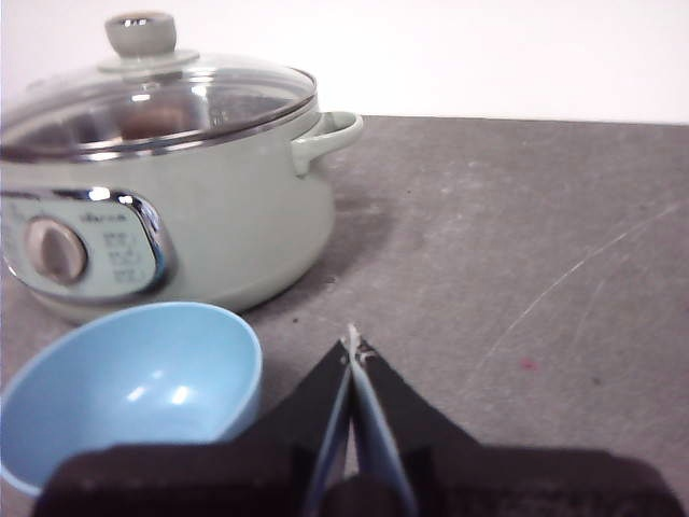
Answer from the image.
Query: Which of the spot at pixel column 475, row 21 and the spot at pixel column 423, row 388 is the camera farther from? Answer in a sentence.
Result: In this photo, of the spot at pixel column 475, row 21 and the spot at pixel column 423, row 388, the more distant one is the spot at pixel column 475, row 21.
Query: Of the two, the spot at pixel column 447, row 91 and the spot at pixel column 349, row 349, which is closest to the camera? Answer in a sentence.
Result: In the comparison between the spot at pixel column 447, row 91 and the spot at pixel column 349, row 349, the closer to the camera is the spot at pixel column 349, row 349.
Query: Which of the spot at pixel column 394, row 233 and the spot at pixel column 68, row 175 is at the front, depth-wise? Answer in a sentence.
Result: Looking at the spot at pixel column 394, row 233 and the spot at pixel column 68, row 175, what sits nearer the lens is the spot at pixel column 68, row 175.
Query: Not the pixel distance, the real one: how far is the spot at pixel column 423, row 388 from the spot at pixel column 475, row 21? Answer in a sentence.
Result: The 3D distance between the spot at pixel column 423, row 388 and the spot at pixel column 475, row 21 comes to 0.590 m.
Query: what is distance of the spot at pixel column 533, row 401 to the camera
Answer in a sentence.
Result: The z-distance from the camera to the spot at pixel column 533, row 401 is 0.277 m.
